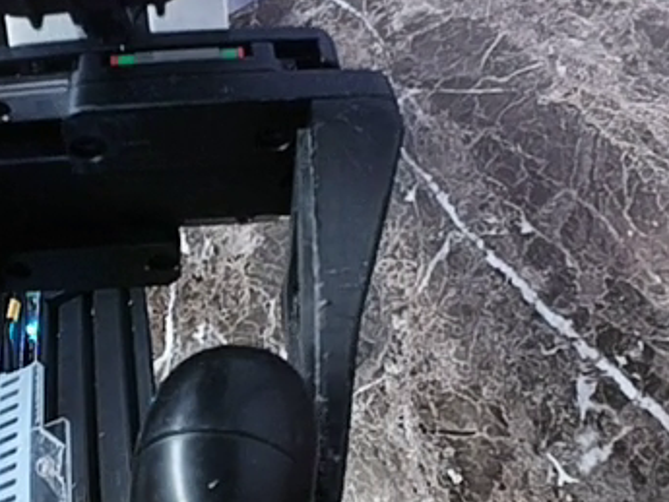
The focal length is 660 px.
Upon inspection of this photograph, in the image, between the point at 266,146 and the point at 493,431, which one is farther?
the point at 493,431

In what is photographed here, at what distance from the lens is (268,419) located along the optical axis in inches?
3.17

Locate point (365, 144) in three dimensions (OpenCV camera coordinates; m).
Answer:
(0.006, -0.021, 0.129)

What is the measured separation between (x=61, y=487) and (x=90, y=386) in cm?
6.8

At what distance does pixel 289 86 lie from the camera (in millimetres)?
132

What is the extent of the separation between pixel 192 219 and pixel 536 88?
29.2 cm

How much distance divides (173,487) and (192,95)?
0.081 m

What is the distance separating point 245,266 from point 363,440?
0.136 metres

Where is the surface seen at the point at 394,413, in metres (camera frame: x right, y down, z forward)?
(0.029, 0.075, 0.301)

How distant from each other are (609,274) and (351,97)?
218mm

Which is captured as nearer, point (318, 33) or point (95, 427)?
point (318, 33)

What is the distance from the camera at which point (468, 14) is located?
1.497ft

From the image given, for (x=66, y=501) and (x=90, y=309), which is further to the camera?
(x=90, y=309)

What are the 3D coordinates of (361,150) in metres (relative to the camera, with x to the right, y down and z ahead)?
(0.005, -0.019, 0.129)

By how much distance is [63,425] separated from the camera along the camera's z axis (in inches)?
13.97

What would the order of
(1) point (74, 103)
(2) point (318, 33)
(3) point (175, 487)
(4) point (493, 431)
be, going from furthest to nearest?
(4) point (493, 431), (2) point (318, 33), (1) point (74, 103), (3) point (175, 487)

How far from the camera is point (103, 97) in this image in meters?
0.126

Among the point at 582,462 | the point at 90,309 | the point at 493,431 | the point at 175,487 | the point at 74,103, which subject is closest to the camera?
the point at 175,487

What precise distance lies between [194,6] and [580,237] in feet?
0.758

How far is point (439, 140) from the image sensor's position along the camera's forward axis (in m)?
0.394

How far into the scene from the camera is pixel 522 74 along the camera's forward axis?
401mm

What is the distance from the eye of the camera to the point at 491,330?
30.9 centimetres

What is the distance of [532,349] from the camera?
0.296 m
